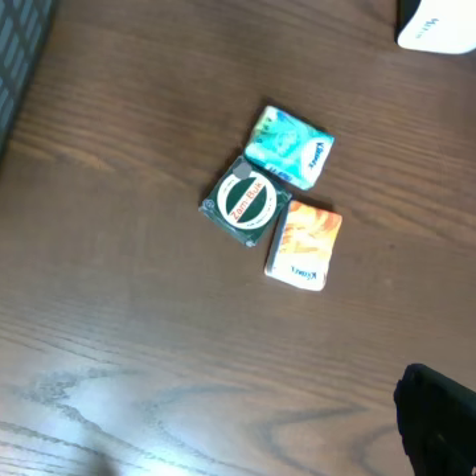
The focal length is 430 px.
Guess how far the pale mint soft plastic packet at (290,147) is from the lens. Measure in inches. Approximately 16 inches.
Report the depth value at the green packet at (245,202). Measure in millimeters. Approximately 401 millimeters.
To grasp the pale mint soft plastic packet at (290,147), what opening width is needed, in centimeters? I'd estimate 7 centimeters.
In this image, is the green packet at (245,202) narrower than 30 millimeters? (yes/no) No
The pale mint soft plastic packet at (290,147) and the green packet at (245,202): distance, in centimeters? About 7 centimeters.
